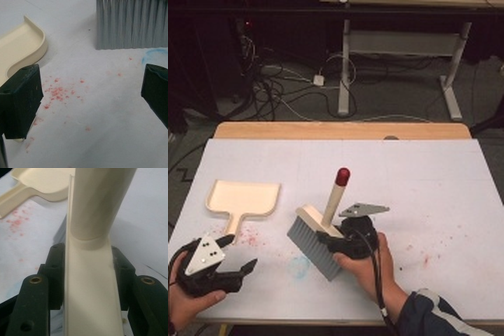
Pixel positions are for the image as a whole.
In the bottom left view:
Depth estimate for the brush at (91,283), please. 8.1 centimeters.
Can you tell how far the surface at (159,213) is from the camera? The depth is 18.1 centimeters.
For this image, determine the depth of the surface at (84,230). Its depth is about 8.7 centimeters.
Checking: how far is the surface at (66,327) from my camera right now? Maybe 6.7 centimeters.
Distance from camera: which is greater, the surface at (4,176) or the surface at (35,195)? The surface at (4,176) is the more distant one.
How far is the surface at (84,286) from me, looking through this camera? Its depth is about 7.9 centimeters.
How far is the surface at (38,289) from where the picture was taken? 6.6 centimeters, roughly.
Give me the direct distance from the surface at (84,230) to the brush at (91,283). I'd say 3.0 centimeters.
